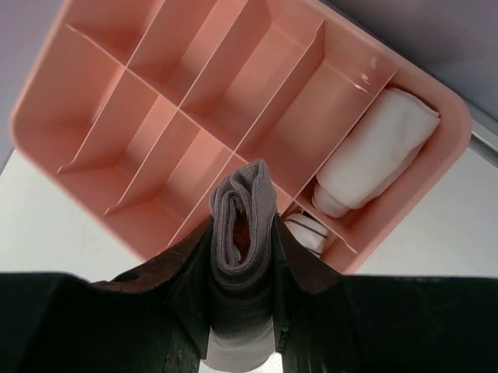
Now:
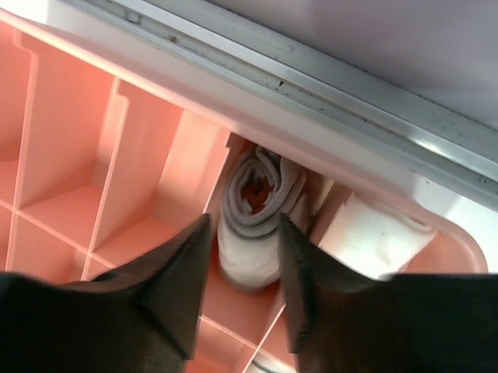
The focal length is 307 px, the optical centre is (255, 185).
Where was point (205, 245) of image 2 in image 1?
on the gripper
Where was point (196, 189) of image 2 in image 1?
[256, 100]
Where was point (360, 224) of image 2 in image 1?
[391, 109]
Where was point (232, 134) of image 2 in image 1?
[324, 26]
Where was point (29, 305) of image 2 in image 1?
on the gripper
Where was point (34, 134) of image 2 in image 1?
[160, 16]
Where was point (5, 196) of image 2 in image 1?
[118, 58]
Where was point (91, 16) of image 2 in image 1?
out of view
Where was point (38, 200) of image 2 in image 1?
[140, 70]
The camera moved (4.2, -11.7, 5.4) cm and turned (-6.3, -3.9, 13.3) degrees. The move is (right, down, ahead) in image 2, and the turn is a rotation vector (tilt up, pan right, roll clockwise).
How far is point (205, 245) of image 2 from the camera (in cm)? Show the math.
In image 1: it moves with the camera, so can't triangulate
Depth ≈ 13.1 cm
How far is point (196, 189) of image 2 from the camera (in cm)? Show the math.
In image 1: (256, 100)
Lens distortion: small
With the camera's turn undone = (256, 100) rotated by (6.3, 3.9, -13.3) degrees = (253, 62)
Disparity in y = 62 − 189 = -127 px
Pixels from centre = 62 − 185 = -123 px
Depth = (focal length × move down − pixels from centre × move ahead) ÷ disparity = (307 × (-11.7) − (-123) × 5.4) ÷ (-127) = (-3591.9 − (-664.2)) ÷ (-127) = -2927.7 ÷ (-127) = 23.1 cm
